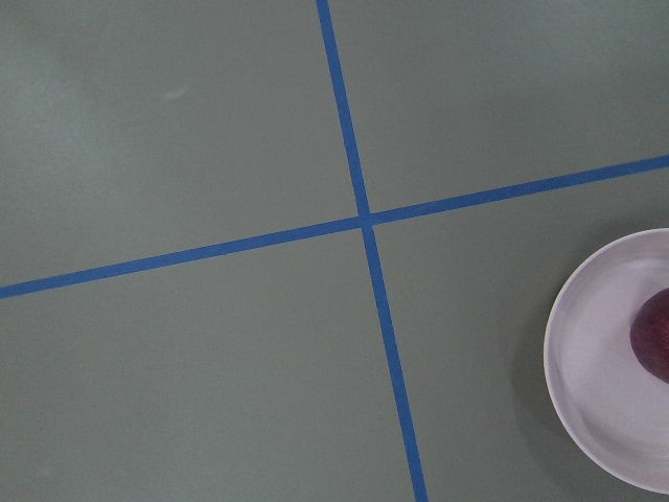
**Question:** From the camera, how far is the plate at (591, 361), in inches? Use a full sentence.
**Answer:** From where the picture was taken, the plate at (591, 361) is about 15.4 in away.

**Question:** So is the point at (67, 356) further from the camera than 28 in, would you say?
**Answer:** No

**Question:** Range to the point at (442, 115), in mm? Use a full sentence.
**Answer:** From the viewpoint of this photo, the point at (442, 115) is 417 mm away.

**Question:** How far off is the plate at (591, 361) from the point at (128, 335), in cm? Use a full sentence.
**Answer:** The actual distance between the point at (128, 335) and the plate at (591, 361) is close to 38.5 cm.

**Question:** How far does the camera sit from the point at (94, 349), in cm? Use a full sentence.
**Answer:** The distance between the lens and the point at (94, 349) is 41.7 cm.

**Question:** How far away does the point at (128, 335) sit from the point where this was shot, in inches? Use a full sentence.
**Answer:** The camera sees the point at (128, 335) at a depth of 16.4 in.

